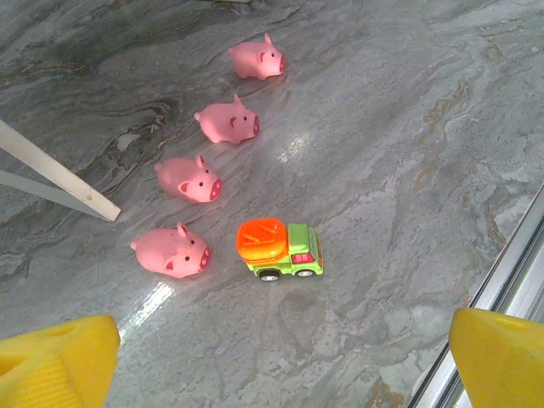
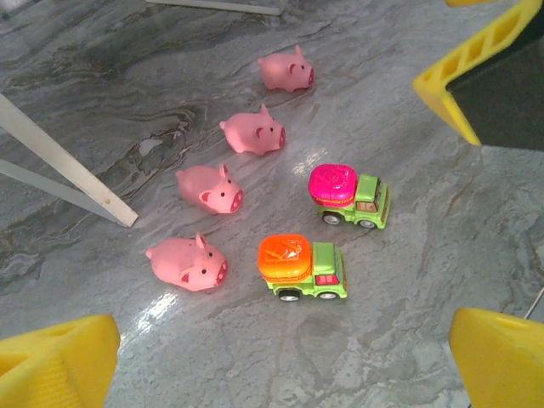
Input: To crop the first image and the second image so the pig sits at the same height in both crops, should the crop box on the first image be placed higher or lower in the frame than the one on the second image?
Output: lower
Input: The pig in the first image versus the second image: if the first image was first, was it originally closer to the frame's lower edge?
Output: yes
